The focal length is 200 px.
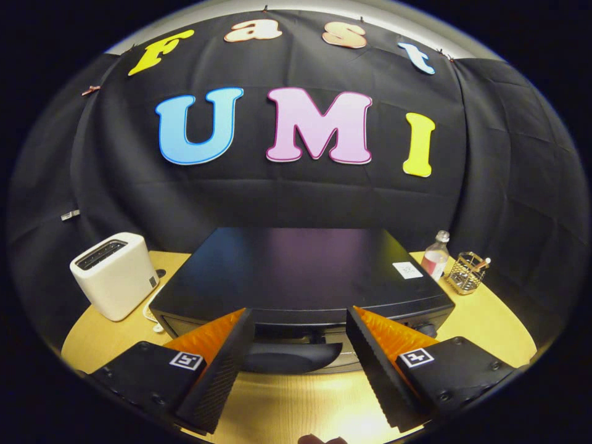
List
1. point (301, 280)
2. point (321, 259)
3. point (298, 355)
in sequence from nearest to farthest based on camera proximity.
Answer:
point (298, 355) → point (301, 280) → point (321, 259)

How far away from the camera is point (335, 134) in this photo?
621 mm

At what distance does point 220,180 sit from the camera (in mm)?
634

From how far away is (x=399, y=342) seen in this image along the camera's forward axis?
7.7cm

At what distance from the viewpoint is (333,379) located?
0.220 meters

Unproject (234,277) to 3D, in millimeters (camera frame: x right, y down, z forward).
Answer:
(-69, 71, 212)

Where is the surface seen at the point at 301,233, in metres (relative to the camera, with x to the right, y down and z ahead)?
(0.010, 0.021, 0.329)

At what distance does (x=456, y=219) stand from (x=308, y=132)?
88.3 cm

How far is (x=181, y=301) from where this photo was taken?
166mm

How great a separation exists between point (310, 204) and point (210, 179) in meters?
0.359

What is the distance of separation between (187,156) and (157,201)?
8.62 inches

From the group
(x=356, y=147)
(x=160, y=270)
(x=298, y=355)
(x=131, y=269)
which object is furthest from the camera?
(x=356, y=147)

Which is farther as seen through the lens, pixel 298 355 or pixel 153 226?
pixel 153 226

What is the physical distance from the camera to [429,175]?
71.3 cm

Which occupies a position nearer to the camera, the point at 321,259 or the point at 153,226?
the point at 321,259

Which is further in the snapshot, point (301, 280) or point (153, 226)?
point (153, 226)

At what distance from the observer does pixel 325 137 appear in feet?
2.037

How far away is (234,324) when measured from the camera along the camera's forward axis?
0.362 feet

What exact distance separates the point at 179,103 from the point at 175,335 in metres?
0.765

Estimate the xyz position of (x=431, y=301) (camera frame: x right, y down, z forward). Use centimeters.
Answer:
(14.3, 9.4, 16.2)

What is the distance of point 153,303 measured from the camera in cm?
15.6

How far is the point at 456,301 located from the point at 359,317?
47.5 cm

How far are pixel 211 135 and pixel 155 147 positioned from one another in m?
0.221
